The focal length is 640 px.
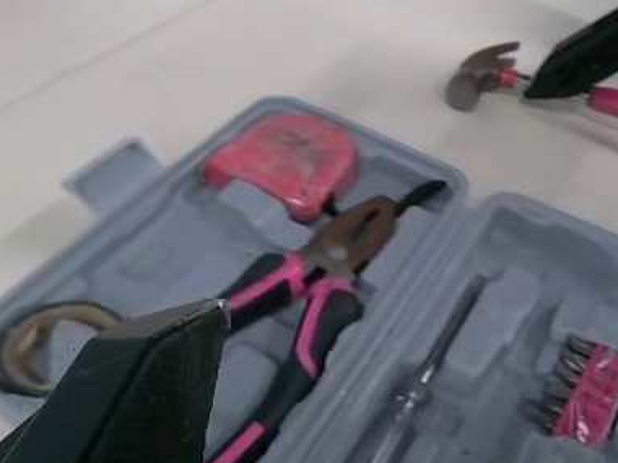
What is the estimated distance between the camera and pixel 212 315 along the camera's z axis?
9.6 cm

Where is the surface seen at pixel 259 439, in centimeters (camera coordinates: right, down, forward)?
(-1.6, 6.9, 21.3)

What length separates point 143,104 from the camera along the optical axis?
36.5cm

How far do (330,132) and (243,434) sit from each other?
0.160 metres

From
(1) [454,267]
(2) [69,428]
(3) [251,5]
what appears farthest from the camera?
(3) [251,5]

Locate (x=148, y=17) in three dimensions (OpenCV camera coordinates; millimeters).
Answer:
(-100, -136, 431)

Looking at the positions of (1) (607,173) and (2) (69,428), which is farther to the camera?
(1) (607,173)

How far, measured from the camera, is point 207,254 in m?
0.277

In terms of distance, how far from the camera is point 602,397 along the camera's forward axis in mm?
224

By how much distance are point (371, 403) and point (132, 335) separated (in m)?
0.158

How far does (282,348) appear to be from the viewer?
0.808 feet

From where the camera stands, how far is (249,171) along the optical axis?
0.303 metres

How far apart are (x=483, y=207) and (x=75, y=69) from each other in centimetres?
24.5

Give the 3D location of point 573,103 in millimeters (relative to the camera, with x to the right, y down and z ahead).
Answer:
(165, -81, 391)

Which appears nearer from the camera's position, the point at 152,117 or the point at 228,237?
the point at 228,237

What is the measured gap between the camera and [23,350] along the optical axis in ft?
0.791

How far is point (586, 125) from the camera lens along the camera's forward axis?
0.375 meters

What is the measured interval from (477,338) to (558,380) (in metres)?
0.035

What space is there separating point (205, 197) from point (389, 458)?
147mm

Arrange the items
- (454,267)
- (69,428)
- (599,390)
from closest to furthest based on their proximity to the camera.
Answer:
1. (69,428)
2. (599,390)
3. (454,267)

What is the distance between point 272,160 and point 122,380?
0.793 ft

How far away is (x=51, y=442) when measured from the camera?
0.063 m

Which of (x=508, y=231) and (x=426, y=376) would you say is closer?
(x=426, y=376)
